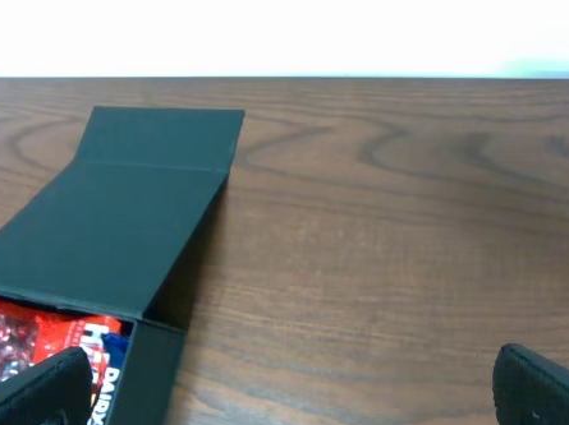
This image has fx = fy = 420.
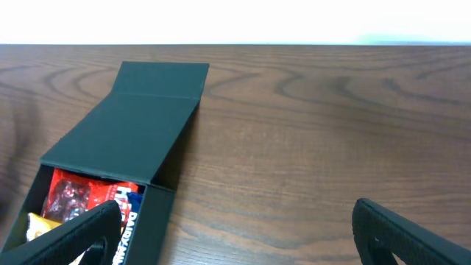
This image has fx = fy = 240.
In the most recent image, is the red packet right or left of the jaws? left
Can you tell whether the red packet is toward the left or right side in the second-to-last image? left
